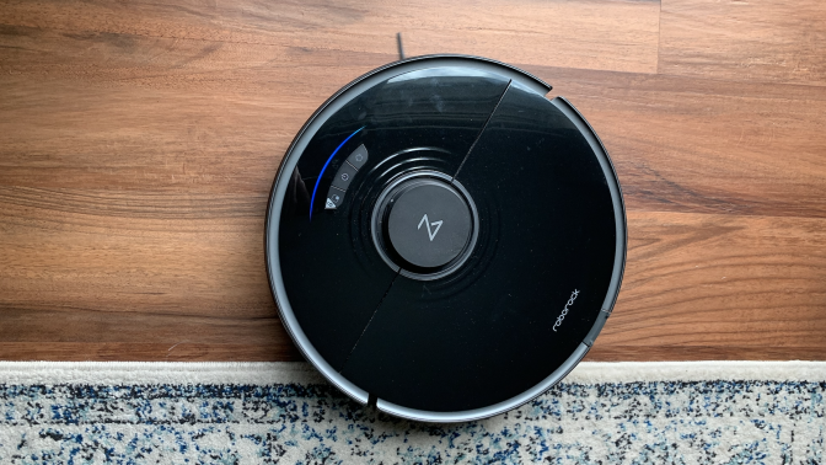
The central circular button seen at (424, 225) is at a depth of 82.9 cm.
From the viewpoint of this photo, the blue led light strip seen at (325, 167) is 81.7 cm away.
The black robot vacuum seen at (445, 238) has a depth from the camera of 83.2 cm.
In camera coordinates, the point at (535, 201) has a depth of 85.2 cm.
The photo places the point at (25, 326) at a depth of 86.6 cm.
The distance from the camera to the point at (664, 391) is 93.3 cm.
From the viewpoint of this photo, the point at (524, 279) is 85.5 cm away.
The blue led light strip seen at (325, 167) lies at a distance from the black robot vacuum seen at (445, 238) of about 13.3 cm.
